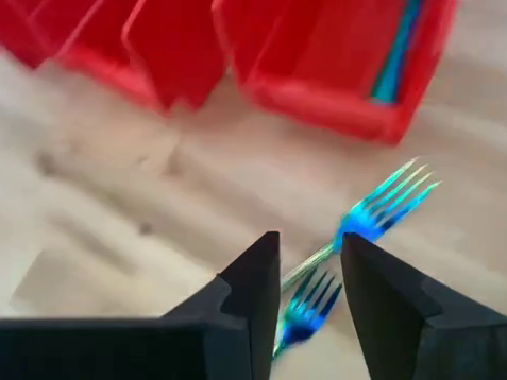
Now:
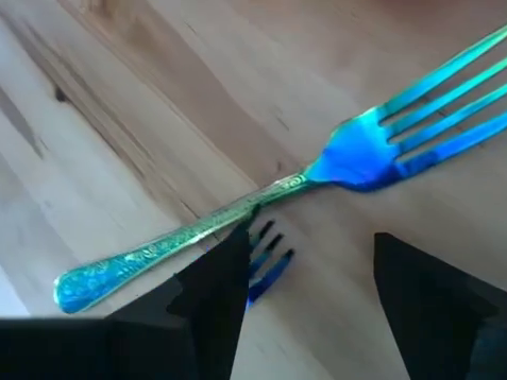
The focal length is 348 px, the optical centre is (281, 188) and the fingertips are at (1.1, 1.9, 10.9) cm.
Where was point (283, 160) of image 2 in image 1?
[315, 239]
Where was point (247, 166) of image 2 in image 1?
[294, 247]
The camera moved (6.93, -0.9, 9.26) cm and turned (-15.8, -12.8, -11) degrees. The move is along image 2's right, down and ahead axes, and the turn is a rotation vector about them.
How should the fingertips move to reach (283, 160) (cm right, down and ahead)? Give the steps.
In image 1: (315, 239)
Lens distortion: small
Corrected for the turn = (315, 239) rotated by (15.8, 12.8, 11) degrees = (395, 156)
Shift in x = 395 - 283 = 112 px
Pixels from centre = 395 - 281 = 114 px
Depth = (focal length * move right - pixels from centre * move ahead) / shift = (348 * 6.93 - 114 * 9.26) / 112 = (2411.64 - 1055.64) / 112 = 1356 / 112 = 12.1 cm
Right of the camera = (x - centre x) * depth / focal length = (283 - 281) * 12.1 / 348 = 0.1 cm
Down from the camera = (y - centre y) * depth / focal length = (160 - 188) * 12.1 / 348 = -1.0 cm
From the fingertips = (right, down, depth) - fingertips = (0.1, -1.0, 12.1) - (1.1, 1.9, 10.9) = (-1.0, -2.9, 1.2) cm
Between the fingers? no
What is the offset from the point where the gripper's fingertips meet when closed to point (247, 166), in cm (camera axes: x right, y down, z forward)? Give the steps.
In image 1: (294, 247)
Lens distortion: small
Corrected for the turn = (294, 247) rotated by (15.8, 12.8, 11) degrees = (371, 160)
Shift in x = 371 - 247 = 124 px
Pixels from centre = 371 - 281 = 90 px
Depth = (focal length * move right - pixels from centre * move ahead) / shift = (348 * 6.93 - 90 * 9.26) / 124 = (2411.64 - 833.4) / 124 = 1578.24 / 124 = 12.7 cm
Right of the camera = (x - centre x) * depth / focal length = (247 - 281) * 12.7 / 348 = -1.2 cm
Down from the camera = (y - centre y) * depth / focal length = (166 - 188) * 12.7 / 348 = -0.8 cm
From the fingertips = (right, down, depth) - fingertips = (-1.2, -0.8, 12.7) - (1.1, 1.9, 10.9) = (-2.3, -2.7, 1.8) cm
Between the fingers? no
